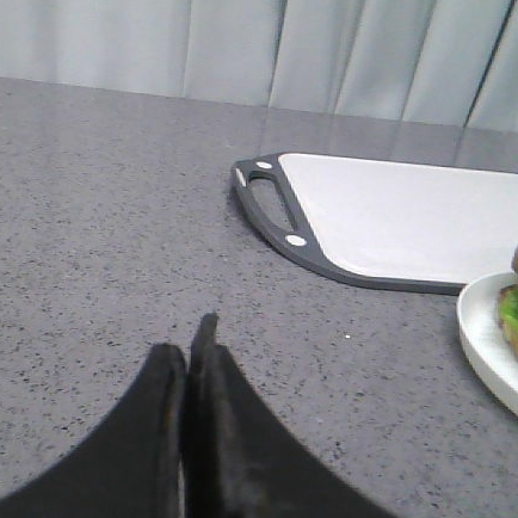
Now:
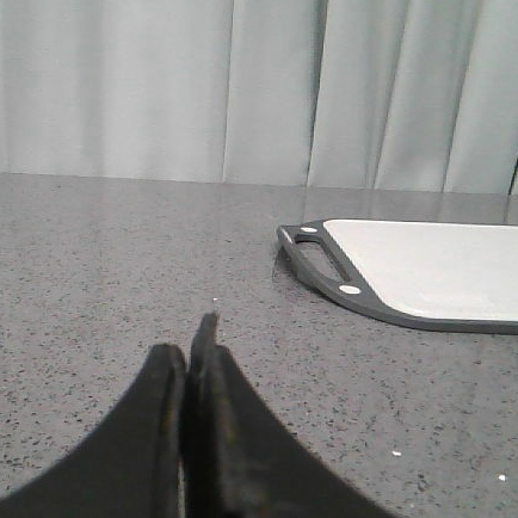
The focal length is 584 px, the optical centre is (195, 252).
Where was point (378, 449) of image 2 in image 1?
[303, 415]
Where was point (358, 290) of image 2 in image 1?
[304, 241]
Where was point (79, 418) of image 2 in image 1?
[25, 377]
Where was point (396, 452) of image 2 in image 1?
[319, 419]
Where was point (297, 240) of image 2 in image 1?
[251, 177]
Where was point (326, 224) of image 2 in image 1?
[281, 159]
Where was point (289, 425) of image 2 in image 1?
hidden
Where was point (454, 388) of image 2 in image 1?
[378, 351]
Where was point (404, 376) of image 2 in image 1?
[335, 337]
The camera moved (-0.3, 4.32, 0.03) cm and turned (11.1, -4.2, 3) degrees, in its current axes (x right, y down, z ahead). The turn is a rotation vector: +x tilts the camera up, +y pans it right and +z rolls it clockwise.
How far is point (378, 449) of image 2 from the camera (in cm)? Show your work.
Match in image 1: (303, 415)
Lens distortion: small
With the camera's turn undone = (303, 415) rotated by (-11.1, 4.2, -3) degrees = (371, 542)
Shift in y = 542 − 449 = 93 px
Pixels from centre = 542 − 252 = 290 px
Depth = (focal length × move down − pixels from centre × move ahead) ÷ shift = (584 × 4.32 − 290 × 0.03) ÷ 93 = (2522.88 − 8.7) ÷ 93 = 2514.18 ÷ 93 = 27.0 cm
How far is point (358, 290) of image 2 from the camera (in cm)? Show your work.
Match in image 1: (304, 241)
Lens distortion: small
With the camera's turn undone = (304, 241) rotated by (-11.1, 4.2, -3) degrees = (353, 349)
Shift in y = 349 − 290 = 59 px
Pixels from centre = 349 − 252 = 97 px
Depth = (focal length × move down − pixels from centre × move ahead) ÷ shift = (584 × 4.32 − 97 × 0.03) ÷ 59 = (2522.88 − 2.91) ÷ 59 = 2519.97 ÷ 59 = 42.7 cm
